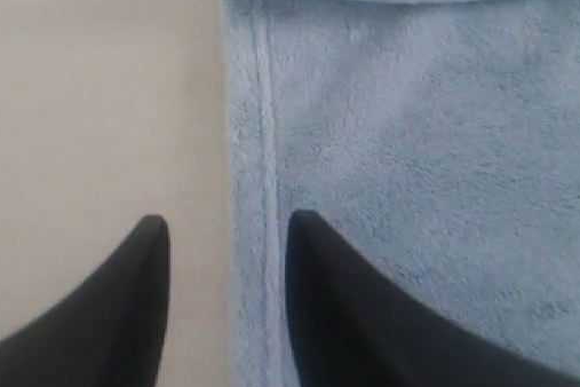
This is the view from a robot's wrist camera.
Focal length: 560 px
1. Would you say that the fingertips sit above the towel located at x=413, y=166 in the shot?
No.
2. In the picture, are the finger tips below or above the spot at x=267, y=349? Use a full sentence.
The finger tips appear above the spot at x=267, y=349 in the picture.
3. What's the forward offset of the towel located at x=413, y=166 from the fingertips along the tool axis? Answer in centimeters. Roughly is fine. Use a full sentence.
The along-axis distance from the fingertips to the towel located at x=413, y=166 works out to 12 cm.
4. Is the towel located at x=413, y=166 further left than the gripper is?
No
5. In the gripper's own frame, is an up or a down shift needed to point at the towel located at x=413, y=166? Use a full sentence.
For pointing at the towel located at x=413, y=166, the required vertical shift in the gripper's own frame is down.
